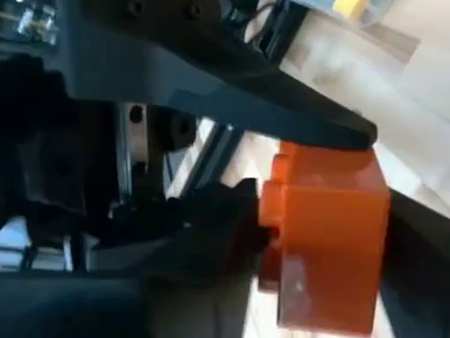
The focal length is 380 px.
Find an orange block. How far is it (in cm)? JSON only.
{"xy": [327, 192], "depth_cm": 7.8}
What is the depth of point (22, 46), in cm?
13.6
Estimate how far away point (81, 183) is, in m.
0.129
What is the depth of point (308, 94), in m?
0.094
